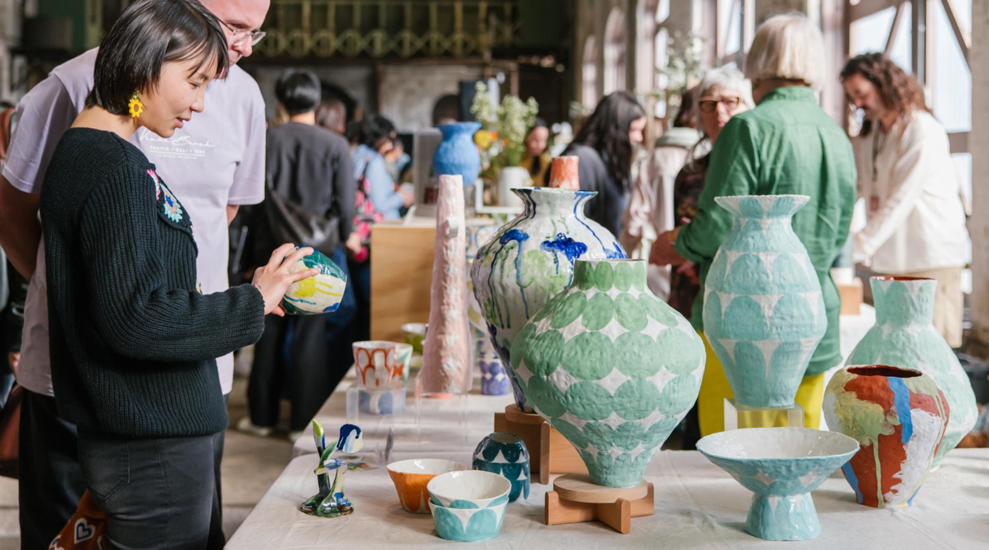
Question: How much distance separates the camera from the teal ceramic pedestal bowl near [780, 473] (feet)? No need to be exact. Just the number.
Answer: 7

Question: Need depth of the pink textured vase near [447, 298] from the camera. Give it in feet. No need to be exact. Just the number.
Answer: 10

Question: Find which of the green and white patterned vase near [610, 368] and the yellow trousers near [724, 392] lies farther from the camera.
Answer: yellow trousers

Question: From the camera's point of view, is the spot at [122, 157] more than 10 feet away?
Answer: no

